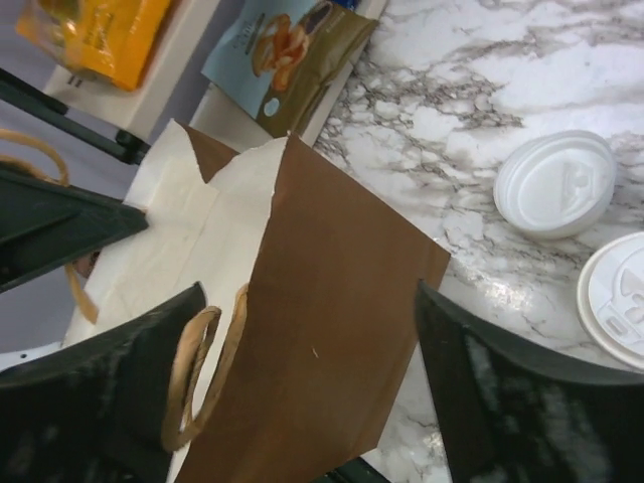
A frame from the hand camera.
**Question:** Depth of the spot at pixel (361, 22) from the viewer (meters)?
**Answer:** about 0.485 m

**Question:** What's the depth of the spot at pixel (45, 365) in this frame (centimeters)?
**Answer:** about 7.9 cm

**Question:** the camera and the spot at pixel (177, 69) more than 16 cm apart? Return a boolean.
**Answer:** true

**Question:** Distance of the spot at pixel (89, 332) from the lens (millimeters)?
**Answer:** about 233 mm

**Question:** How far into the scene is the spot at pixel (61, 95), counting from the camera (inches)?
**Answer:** about 18.1 in

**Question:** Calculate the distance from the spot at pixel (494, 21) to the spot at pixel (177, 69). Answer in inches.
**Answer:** about 14.2 in

